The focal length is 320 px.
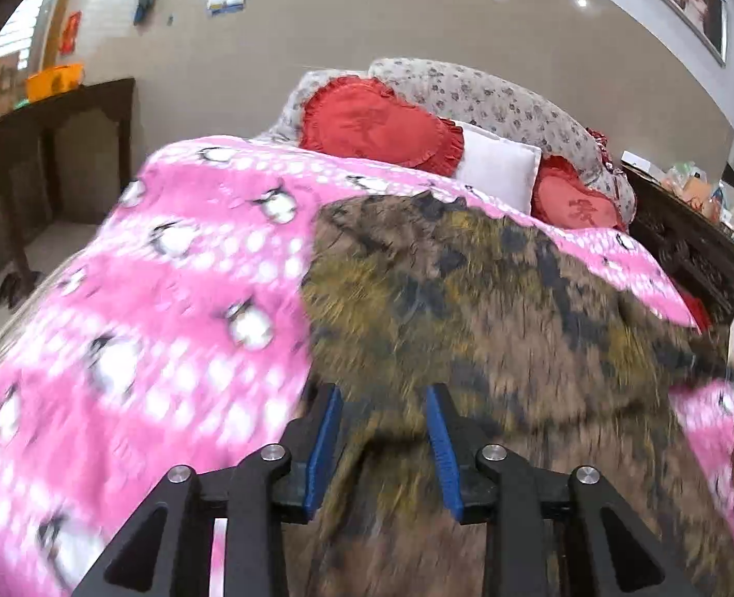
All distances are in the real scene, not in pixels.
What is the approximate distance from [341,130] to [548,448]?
80.5 cm

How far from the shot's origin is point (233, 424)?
17.3 cm

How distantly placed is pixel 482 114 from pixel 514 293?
2.674ft

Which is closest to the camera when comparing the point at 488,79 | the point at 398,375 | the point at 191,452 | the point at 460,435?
the point at 460,435

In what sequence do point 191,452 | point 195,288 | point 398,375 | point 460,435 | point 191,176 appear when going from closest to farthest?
point 460,435, point 191,452, point 398,375, point 195,288, point 191,176

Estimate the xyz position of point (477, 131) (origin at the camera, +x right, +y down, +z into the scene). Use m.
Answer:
(0.321, -0.501, 0.815)

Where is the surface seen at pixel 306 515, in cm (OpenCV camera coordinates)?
(-1.5, 5.2, 6.3)

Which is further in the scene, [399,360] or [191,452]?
[399,360]

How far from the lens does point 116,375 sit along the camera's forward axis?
16.5 cm

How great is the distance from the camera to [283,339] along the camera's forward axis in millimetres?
235

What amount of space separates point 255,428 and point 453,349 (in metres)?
0.152

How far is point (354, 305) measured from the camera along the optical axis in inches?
9.54

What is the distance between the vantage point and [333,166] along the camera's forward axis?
0.375 m

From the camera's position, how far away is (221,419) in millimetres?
173

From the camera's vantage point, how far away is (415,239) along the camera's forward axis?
0.321 meters

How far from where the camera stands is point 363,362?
0.684 ft

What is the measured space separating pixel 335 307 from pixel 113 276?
0.680 feet

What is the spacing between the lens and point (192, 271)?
251mm

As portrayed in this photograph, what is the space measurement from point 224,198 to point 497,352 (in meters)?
0.307

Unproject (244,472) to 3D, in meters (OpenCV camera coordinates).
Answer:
(-0.032, 0.043, 0.068)

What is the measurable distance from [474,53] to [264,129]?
36.11 inches

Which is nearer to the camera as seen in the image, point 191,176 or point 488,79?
point 191,176

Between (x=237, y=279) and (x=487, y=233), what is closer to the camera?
(x=237, y=279)
